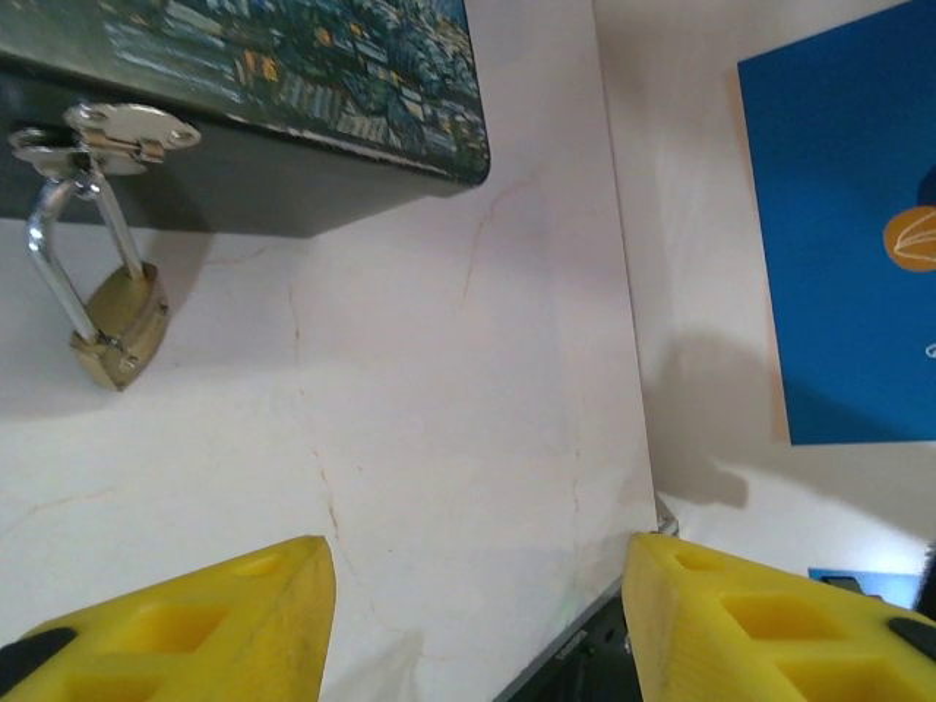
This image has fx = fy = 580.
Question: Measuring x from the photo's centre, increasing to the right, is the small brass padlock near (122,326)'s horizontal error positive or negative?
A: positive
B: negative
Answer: B

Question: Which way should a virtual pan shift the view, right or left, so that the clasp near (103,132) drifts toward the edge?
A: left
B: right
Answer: B

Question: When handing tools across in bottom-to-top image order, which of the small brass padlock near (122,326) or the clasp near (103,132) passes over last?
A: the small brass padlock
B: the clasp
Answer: B

